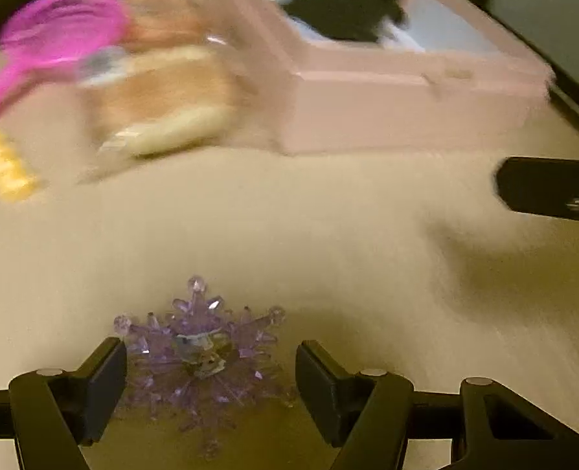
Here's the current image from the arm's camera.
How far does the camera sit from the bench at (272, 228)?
224 mm
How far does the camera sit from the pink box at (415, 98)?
262 mm
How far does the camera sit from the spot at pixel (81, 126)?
245 mm
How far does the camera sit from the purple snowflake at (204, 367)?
155 mm
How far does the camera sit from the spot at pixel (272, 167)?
252 mm
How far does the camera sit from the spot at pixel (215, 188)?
233 mm
